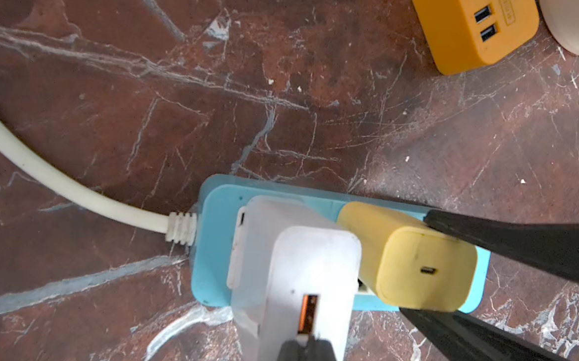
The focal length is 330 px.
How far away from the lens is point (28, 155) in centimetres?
14.0

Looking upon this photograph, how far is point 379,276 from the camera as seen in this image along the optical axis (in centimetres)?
11.6

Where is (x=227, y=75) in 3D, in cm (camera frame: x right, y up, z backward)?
(-3.0, 4.8, -16.2)

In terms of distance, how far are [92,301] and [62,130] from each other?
7.3 centimetres

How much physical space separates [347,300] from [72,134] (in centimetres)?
13.1

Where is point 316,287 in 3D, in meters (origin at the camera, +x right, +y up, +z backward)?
(0.008, -0.028, -0.095)

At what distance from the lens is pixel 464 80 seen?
0.202 meters

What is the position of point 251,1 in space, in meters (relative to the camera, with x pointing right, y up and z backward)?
(-0.018, 0.082, -0.161)

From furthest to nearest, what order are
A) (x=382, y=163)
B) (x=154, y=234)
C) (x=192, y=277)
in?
(x=382, y=163), (x=154, y=234), (x=192, y=277)

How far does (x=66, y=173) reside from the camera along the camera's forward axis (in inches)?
5.85

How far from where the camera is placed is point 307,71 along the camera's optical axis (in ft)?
0.568

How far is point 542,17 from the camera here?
0.703ft

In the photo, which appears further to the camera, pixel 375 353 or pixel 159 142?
pixel 375 353

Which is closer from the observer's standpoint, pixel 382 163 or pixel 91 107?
pixel 91 107

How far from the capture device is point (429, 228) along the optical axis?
121 millimetres

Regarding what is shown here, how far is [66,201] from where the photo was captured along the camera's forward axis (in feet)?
0.493

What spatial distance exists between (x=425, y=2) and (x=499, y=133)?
9.8 cm

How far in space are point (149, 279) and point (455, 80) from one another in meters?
0.201

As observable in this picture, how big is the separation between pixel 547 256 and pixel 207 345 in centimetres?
15.4

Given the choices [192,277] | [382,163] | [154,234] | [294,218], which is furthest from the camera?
[382,163]

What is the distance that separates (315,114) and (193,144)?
64 mm

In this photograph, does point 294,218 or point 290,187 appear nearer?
point 294,218

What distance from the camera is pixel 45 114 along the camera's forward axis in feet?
0.473
